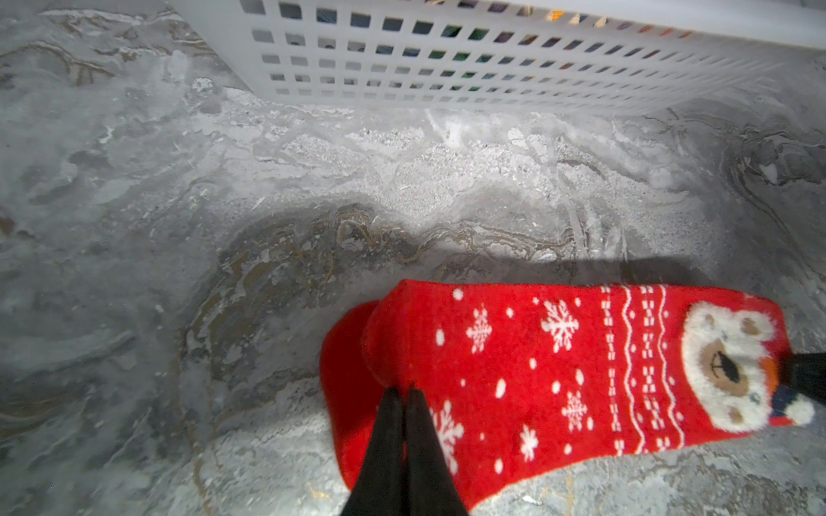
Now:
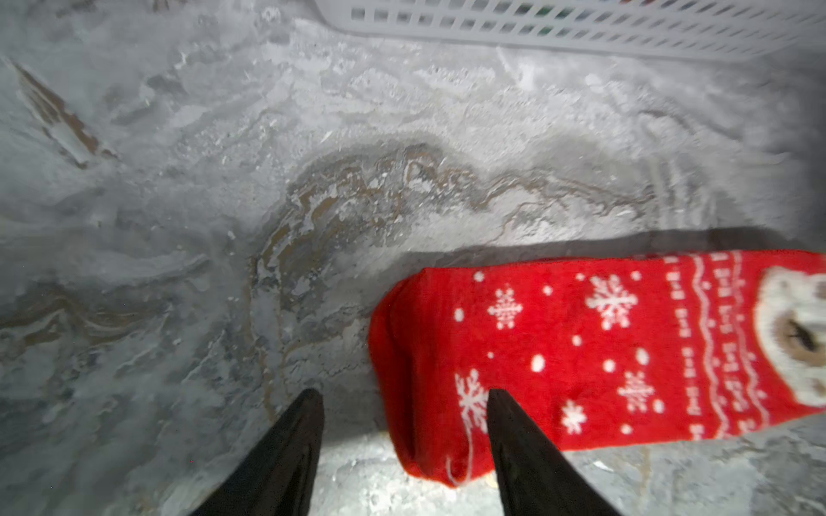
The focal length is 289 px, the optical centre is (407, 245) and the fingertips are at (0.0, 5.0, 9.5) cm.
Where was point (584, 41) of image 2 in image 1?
[506, 99]
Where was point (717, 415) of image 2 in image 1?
[636, 431]
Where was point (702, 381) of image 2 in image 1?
[622, 399]
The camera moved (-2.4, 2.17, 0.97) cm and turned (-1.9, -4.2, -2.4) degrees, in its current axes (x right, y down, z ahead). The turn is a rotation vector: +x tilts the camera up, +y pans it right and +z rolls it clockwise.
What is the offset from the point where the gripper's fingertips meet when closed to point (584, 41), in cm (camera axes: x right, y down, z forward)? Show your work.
In image 1: (506, 99)
Lens distortion: small
Without the rotation = (506, 99) rotated by (1.9, 4.2, 2.4) degrees = (539, 87)
Disparity in y = 87 - 41 = 46 px
Pixels from centre = 87 - 245 = -158 px
Depth = (focal length * move down - pixels from centre * move ahead) / disparity = (289 * 2.17 - (-158) * 0.97) / 46 = (627.13 - (-153.26)) / 46 = 780.39 / 46 = 17.0 cm
Right of the camera ~ 10.4 cm
Down from the camera ~ -11.3 cm
From the fingertips = (right, down, depth) - fingertips = (10.4, -11.3, 17.0) - (0.0, 5.0, 9.5) = (10.4, -16.3, 7.5) cm
Would the fingertips close on that exact spot? no
